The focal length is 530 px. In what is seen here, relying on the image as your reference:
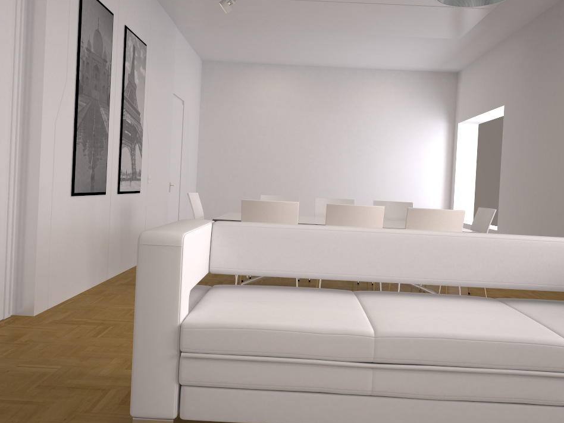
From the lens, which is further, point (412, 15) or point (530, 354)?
point (412, 15)

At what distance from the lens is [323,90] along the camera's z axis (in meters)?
10.6

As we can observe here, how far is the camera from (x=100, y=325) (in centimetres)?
380

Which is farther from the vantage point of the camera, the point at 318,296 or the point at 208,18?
the point at 208,18

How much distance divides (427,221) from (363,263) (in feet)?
6.01

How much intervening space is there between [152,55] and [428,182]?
247 inches

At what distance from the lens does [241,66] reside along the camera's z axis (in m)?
10.6

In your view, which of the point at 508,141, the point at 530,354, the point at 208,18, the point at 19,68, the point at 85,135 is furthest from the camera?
the point at 508,141

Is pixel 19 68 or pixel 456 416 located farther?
pixel 19 68

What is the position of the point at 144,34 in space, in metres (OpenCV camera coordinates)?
(-1.63, -2.10, 6.23)

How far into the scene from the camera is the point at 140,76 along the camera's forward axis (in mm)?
6076

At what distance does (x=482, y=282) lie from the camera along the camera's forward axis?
2.63m

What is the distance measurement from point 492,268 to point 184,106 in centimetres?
755

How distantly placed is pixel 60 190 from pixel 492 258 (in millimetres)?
3287

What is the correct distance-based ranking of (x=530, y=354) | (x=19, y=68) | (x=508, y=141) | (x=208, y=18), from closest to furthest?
(x=530, y=354)
(x=19, y=68)
(x=208, y=18)
(x=508, y=141)

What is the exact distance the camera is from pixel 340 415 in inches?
81.4

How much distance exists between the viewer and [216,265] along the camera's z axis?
105 inches

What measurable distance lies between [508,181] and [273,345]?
6693mm

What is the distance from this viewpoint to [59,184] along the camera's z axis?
166 inches

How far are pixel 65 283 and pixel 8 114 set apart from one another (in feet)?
4.86

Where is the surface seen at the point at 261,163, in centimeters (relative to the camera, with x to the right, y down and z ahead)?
(-42, -97, 1072)

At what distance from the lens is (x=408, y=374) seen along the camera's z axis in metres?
2.04

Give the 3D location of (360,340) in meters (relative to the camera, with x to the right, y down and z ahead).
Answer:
(0.30, 0.49, 2.04)
